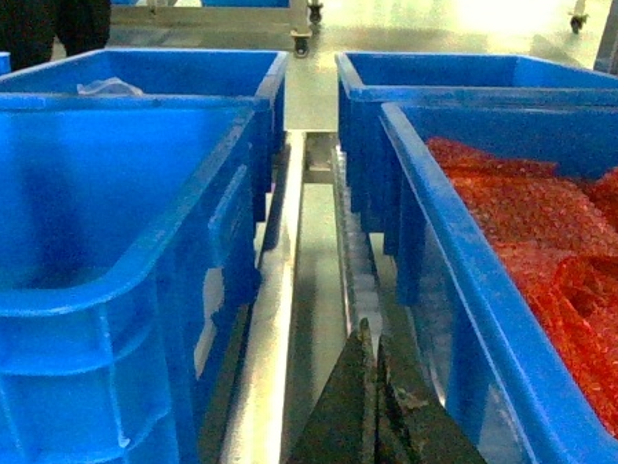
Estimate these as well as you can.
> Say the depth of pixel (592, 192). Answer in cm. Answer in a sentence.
Looking through the camera, pixel (592, 192) is about 50.2 centimeters away.
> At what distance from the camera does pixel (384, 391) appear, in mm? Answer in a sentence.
The camera is separated from pixel (384, 391) by 86 millimeters.
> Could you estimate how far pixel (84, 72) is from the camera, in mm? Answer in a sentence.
Pixel (84, 72) is at a depth of 877 millimeters.
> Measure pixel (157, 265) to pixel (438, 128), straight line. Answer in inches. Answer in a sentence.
Going straight from pixel (157, 265) to pixel (438, 128) covers 16.1 inches.
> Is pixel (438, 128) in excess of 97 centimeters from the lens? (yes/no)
no
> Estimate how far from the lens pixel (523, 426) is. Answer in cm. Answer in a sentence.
The z-distance from the camera to pixel (523, 426) is 16.2 centimeters.
